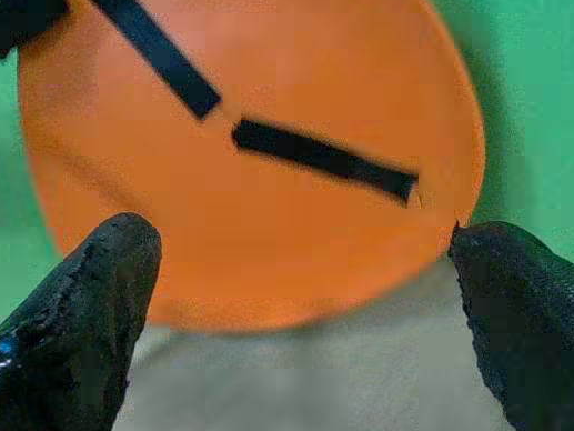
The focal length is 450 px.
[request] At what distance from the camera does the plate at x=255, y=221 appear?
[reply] Approximately 26.0 centimetres
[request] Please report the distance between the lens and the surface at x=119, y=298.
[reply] Approximately 7.8 centimetres
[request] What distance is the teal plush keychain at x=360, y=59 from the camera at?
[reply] No teal plush keychain in this image
